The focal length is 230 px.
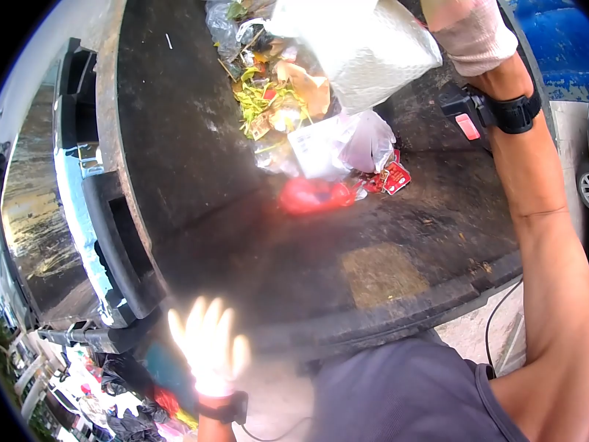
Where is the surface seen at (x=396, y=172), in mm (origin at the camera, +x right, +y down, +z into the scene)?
(427, -211, 882)

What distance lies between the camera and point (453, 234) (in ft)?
1.424

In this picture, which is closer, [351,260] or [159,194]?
[159,194]

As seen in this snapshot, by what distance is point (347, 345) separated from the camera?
0.942 feet

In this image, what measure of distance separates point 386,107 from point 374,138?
1.005 ft

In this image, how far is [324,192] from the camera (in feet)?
3.065

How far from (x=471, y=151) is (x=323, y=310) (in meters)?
0.520

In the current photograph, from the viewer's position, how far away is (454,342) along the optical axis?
137.2cm

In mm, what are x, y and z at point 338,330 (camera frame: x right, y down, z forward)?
(63, 162, 302)

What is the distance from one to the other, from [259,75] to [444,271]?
3.029 ft

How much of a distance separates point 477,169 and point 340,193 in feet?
1.965

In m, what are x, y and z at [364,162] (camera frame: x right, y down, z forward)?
(0.259, -0.224, 0.801)

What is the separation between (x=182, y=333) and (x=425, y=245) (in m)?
0.497

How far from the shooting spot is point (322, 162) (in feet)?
2.683

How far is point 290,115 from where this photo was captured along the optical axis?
32.06 inches

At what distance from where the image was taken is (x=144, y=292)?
0.236 meters

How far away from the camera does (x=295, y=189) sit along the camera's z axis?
900 millimetres

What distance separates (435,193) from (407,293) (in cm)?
55.9

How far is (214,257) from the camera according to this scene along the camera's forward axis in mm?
426
